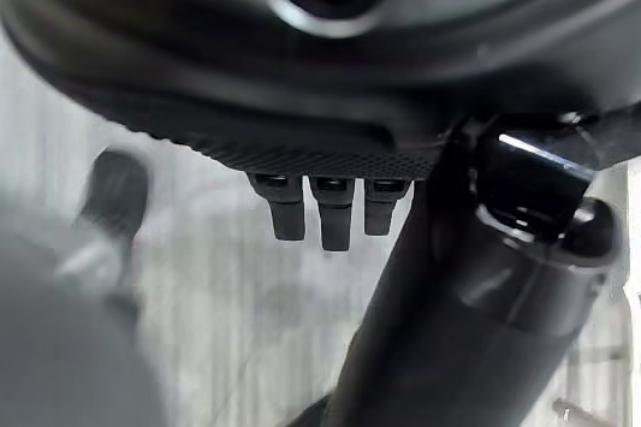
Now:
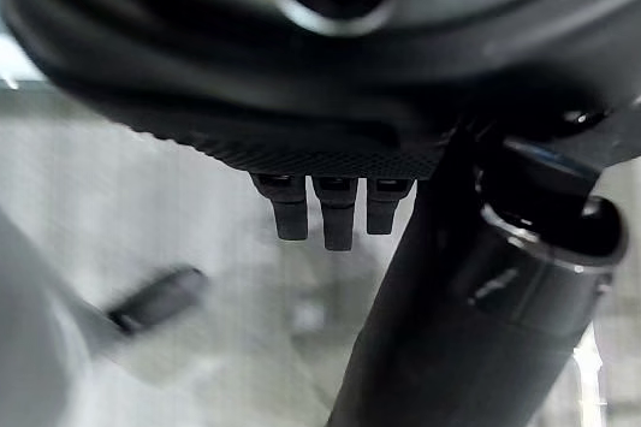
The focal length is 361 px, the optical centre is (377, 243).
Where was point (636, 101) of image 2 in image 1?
on the gripper
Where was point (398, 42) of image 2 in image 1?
on the gripper
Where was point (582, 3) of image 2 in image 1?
on the gripper
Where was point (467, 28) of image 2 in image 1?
on the gripper
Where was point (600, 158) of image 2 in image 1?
on the gripper
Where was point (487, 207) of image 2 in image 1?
on the gripper
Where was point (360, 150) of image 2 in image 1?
on the gripper
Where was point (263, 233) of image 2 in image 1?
hidden
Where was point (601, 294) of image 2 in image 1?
on the gripper
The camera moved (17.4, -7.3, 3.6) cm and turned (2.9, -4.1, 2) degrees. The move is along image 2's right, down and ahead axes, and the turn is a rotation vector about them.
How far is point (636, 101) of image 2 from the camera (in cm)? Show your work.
Match in image 1: it moves with the camera, so can't triangulate
Estimated depth ~ 6.0 cm
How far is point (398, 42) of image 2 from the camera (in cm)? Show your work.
Match in image 1: it moves with the camera, so can't triangulate
Estimated depth ~ 4.9 cm
